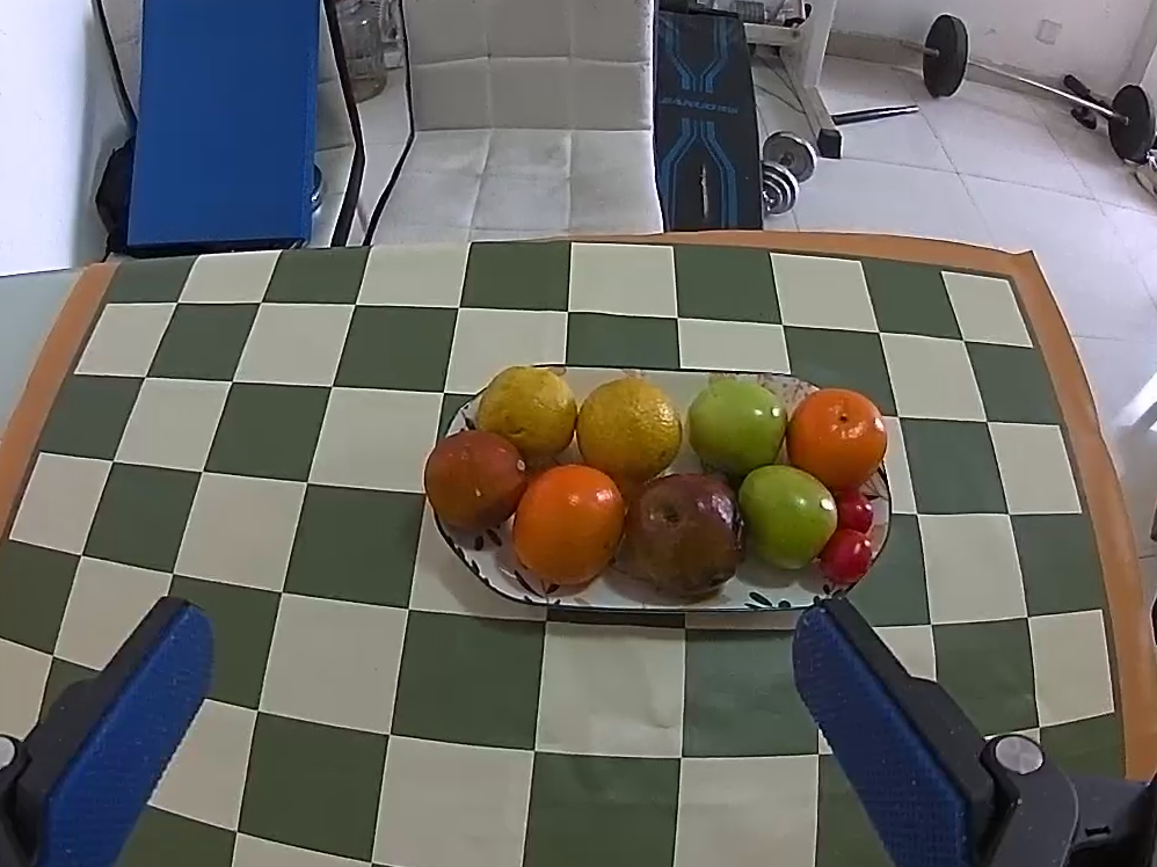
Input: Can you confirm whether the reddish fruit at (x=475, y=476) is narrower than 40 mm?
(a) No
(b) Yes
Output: (a) No
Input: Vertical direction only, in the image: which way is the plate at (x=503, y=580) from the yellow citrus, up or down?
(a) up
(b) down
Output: (b) down
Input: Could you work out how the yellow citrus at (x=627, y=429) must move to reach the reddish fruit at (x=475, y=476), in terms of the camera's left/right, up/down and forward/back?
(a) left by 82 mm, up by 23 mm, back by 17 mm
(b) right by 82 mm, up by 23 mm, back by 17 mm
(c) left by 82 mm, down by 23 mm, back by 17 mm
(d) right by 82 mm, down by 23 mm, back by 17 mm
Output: (c) left by 82 mm, down by 23 mm, back by 17 mm
